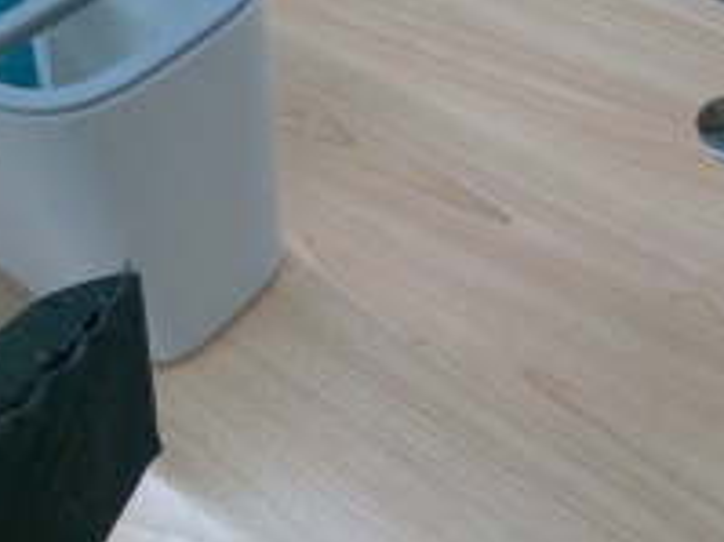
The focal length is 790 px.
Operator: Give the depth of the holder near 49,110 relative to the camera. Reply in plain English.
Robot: About 165 mm.
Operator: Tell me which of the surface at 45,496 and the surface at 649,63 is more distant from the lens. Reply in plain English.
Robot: That would be the surface at 649,63.
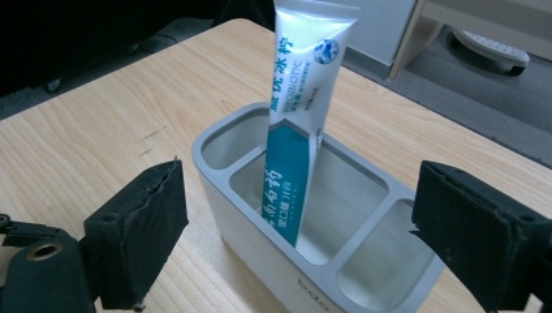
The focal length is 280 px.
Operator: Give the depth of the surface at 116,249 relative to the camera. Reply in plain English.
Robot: About 59 mm.
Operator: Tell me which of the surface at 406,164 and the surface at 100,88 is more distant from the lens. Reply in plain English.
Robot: That would be the surface at 100,88.
